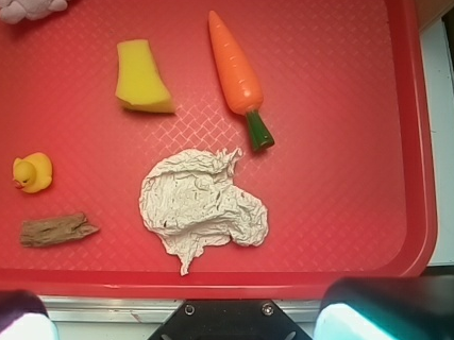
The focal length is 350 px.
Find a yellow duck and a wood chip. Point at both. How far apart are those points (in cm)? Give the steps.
Yellow duck: at (32, 173), depth ≈ 29.3 cm
Wood chip: at (56, 232), depth ≈ 29.2 cm
Difference across the image ≈ 5.3 cm
Depth difference = 29.3 - 29.2 = 0.1 cm
Distance = √(difference across the image² + depth difference²) = √(5.3² + 0.1²) = 5.3 cm
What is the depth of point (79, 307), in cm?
29.4
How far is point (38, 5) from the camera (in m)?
0.304
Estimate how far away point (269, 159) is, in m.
0.302
